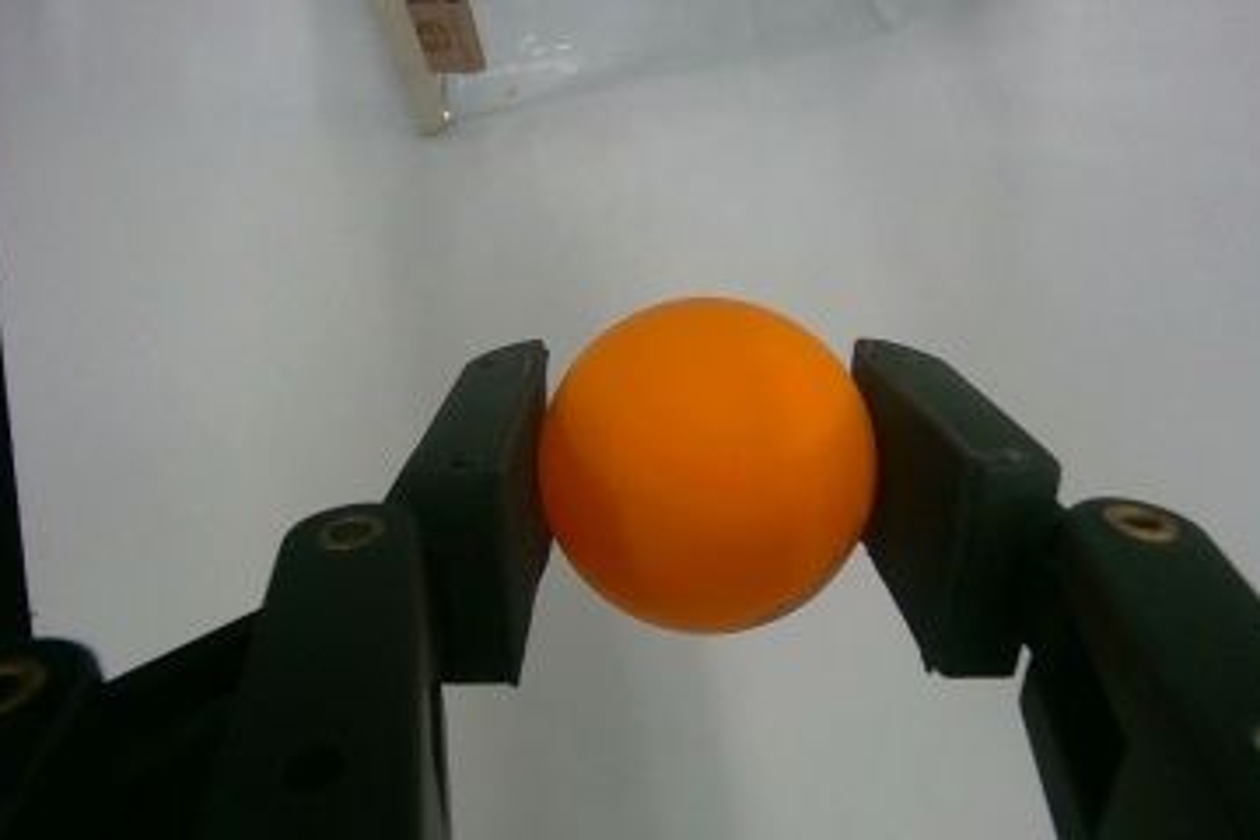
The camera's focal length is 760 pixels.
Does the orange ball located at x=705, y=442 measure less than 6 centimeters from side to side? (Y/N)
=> Y.
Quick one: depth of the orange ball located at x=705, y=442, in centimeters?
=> Roughly 8.7 centimeters.
